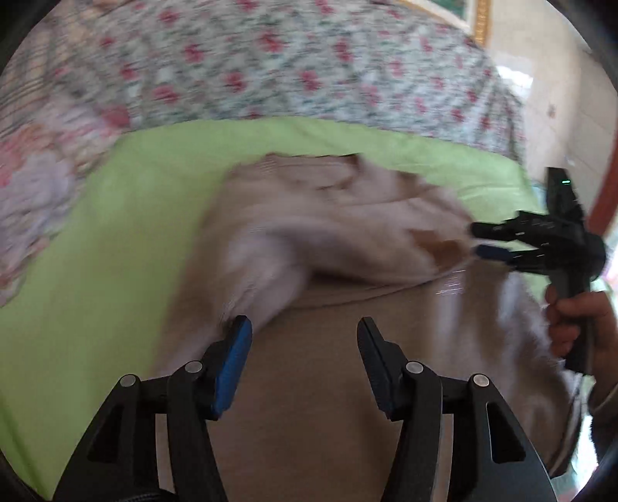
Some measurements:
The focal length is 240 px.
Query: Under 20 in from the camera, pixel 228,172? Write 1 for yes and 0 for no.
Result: 1
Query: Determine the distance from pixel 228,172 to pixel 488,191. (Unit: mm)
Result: 591 mm
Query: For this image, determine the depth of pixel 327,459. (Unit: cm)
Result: 11.8 cm
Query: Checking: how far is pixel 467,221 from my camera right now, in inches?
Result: 13.7 in
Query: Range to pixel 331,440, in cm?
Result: 12.8 cm
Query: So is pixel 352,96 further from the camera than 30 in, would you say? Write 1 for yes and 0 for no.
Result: 0
